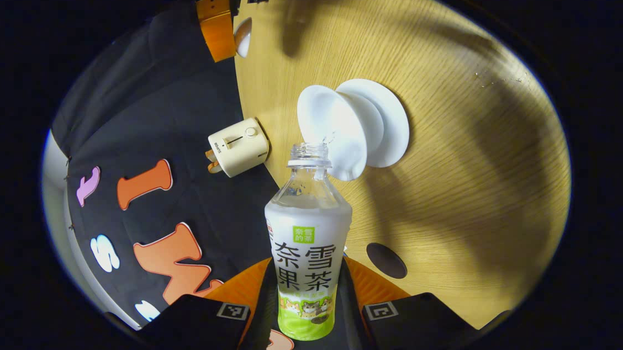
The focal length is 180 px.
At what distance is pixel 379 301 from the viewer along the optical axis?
0.072 metres

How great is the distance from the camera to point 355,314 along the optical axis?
2.44 inches

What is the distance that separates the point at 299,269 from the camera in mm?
103

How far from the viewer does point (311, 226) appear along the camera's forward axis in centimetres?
10.0

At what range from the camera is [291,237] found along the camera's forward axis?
102 mm

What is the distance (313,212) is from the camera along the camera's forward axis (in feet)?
0.334

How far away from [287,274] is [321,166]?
92mm

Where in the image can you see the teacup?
[333,130]

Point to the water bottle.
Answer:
[308, 248]

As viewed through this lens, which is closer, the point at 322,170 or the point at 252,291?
the point at 252,291

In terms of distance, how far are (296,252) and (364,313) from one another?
0.201ft

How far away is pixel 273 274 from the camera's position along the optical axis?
113 mm

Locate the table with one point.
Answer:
(449, 204)

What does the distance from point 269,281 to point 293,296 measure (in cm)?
2.8

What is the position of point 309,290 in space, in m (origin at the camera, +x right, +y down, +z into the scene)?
(-0.001, 0.095, 0.103)

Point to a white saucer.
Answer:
[388, 121]

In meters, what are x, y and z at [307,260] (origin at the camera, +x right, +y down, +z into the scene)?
(-0.002, 0.063, 0.102)

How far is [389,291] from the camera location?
0.080m

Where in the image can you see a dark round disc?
(386, 260)
